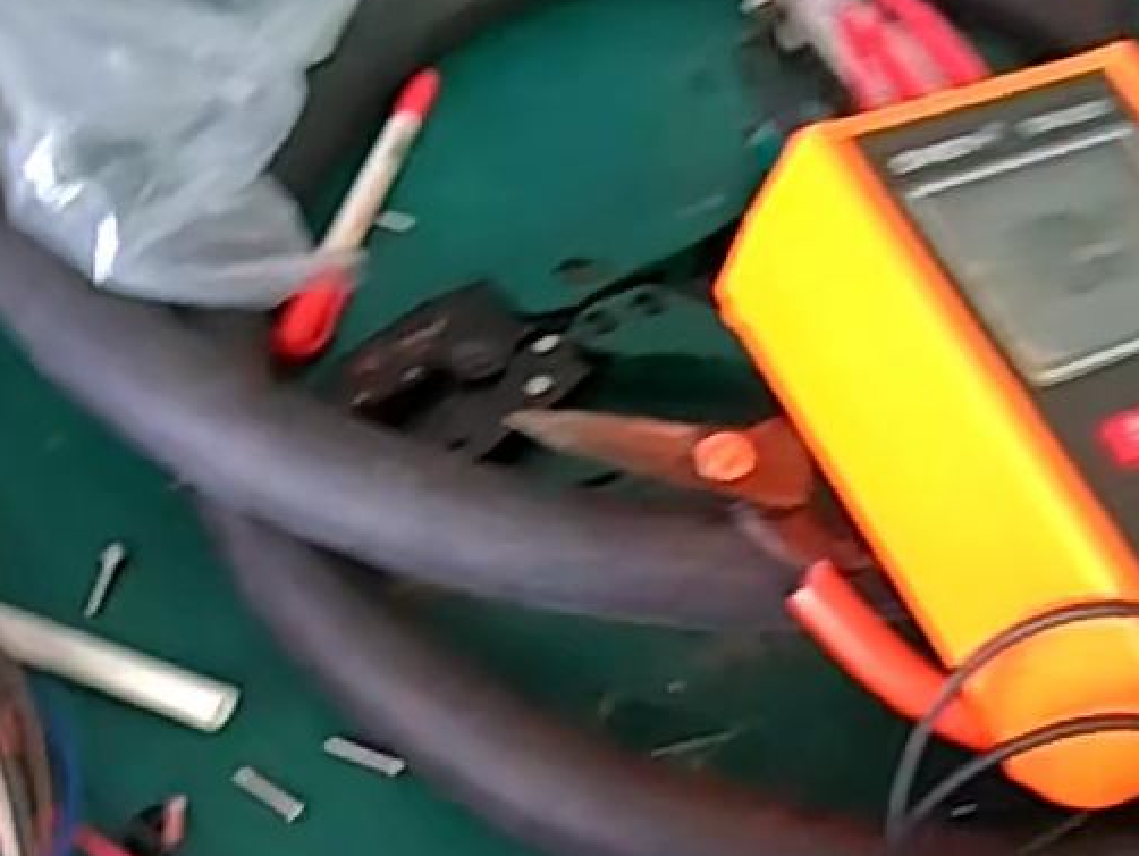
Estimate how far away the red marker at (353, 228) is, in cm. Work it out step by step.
Edge pixels: (434, 69), (287, 362)
Physical size across the view: about 11.0 cm
Size in pixels = sqrt((434 - 287)^2 + (362 - 69)^2) = 328 px
Focal length: about 1450 px
Depth = focal length * physical size / size in pixels = 1450 * 11.0 / 328 = 48.6 cm
